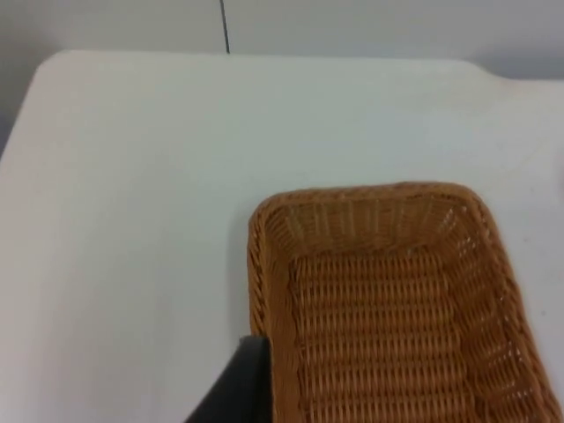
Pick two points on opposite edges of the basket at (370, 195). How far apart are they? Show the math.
Actual size ~ 19.8 cm
Edge pixels: (249, 303), (522, 303)
Size in the image = 522 - 249 = 273 px
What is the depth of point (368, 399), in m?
0.415
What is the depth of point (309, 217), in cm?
45.4
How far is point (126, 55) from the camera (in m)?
0.623
